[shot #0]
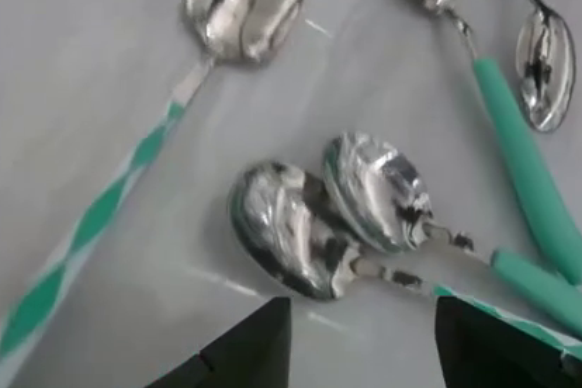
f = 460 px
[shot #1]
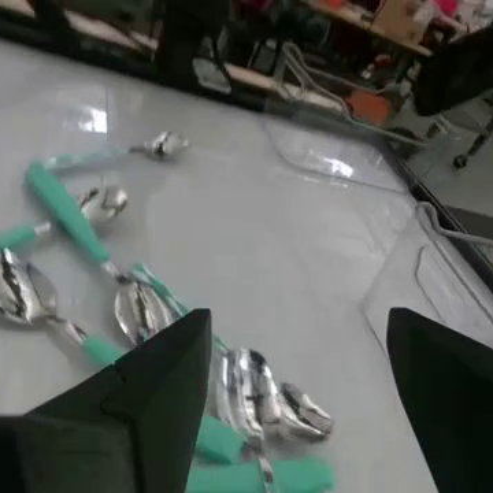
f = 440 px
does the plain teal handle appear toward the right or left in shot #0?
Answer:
right
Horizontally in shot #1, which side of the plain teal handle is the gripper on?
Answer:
right
